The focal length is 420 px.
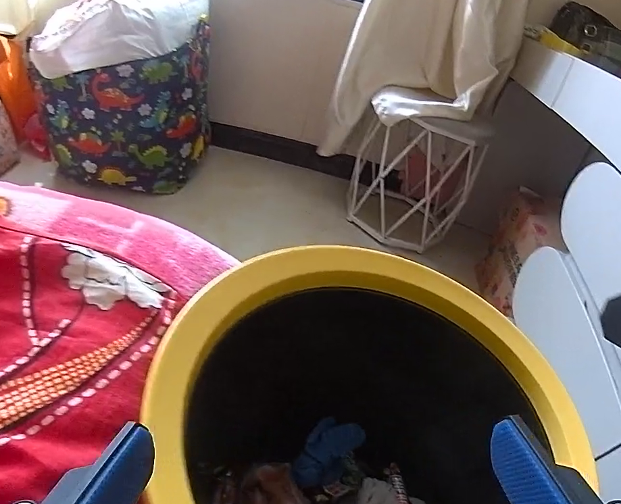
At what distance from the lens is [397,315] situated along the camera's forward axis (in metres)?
0.295

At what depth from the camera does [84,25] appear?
2.637 feet

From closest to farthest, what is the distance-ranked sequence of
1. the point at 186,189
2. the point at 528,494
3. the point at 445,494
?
the point at 528,494
the point at 445,494
the point at 186,189

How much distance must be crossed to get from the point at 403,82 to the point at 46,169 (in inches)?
46.42

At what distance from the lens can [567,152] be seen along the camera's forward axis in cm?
122.3

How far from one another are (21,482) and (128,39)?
100.8 centimetres

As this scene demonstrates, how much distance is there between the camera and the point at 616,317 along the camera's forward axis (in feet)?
0.388

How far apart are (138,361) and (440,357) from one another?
8.47 inches

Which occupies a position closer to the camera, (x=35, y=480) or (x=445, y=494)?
(x=35, y=480)

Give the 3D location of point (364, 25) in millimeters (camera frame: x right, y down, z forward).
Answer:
(144, -636, 1029)

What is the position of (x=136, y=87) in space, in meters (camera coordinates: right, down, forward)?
(-0.437, -0.433, 0.941)

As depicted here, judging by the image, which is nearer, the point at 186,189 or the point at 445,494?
the point at 445,494

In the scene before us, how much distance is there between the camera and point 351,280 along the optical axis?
278 millimetres

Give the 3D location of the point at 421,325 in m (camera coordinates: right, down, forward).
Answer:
(0.082, 0.053, 0.296)

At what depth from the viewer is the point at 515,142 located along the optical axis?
1.240 metres

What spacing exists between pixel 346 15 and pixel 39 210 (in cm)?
117.1

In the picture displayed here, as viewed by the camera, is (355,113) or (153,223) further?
(355,113)

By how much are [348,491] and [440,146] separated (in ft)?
3.320

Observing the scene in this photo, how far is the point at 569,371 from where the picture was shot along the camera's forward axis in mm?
532

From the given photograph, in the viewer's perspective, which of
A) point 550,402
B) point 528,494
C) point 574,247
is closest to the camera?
point 528,494

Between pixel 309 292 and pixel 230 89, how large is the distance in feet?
4.169

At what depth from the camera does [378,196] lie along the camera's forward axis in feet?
4.579

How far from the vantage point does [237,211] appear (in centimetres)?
122.8
